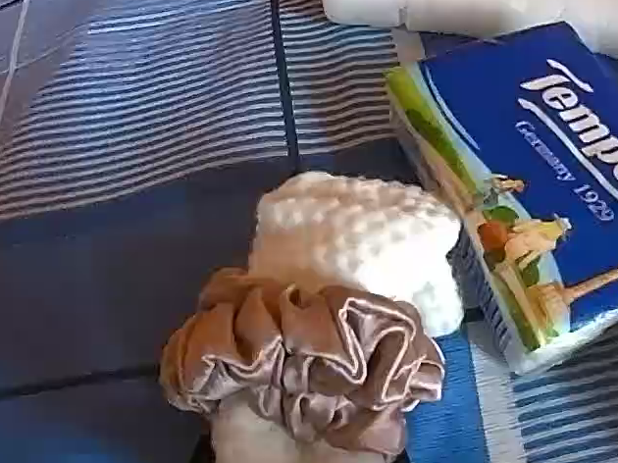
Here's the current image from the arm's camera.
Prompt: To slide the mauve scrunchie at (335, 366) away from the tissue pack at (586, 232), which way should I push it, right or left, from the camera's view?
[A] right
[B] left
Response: B

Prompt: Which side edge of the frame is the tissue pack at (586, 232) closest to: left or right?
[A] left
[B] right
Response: B

